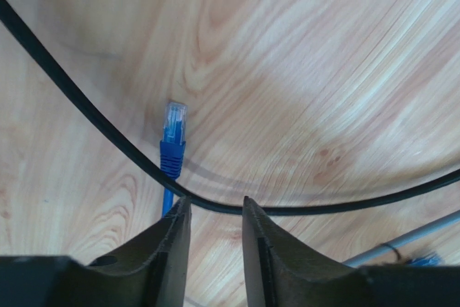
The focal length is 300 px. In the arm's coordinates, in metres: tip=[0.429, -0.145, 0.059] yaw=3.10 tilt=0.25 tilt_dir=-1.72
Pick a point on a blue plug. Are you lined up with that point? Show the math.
Blue plug: at (174, 131)
Where the gripper would land: (215, 156)
Offset right in the picture ≈ -0.024 m
Offset up in the picture ≈ 0.022 m
Picture right, in the arm's axes = (cos(yaw), sin(yaw)) = (cos(3.10), sin(3.10)) = (-0.999, 0.042)
Picture up, in the arm's axes = (-sin(yaw), cos(yaw)) = (-0.042, -0.999)
Move = offset right × picture right + offset up × picture up = -0.024 × (-0.999, 0.042) + 0.022 × (-0.042, -0.999) = (0.023, -0.023) m
New position = tip + move = (0.429, -0.145) + (0.023, -0.023) = (0.452, -0.168) m
Distance to move = √(0.023² + (-0.023)²) = 0.033 m
Lined up (within 0.02 m)? 0.033 ≥ 0.02, so no
